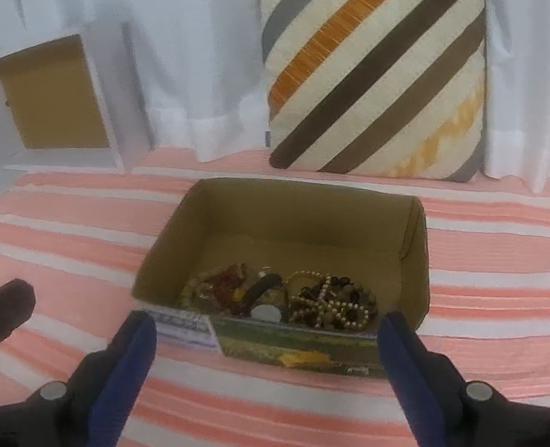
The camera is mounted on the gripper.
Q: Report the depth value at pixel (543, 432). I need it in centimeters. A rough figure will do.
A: 6 cm or so.
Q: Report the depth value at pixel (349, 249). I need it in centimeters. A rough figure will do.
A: 48 cm or so.
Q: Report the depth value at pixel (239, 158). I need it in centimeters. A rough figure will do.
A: 71 cm or so.
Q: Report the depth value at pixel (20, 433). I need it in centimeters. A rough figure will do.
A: 6 cm or so.
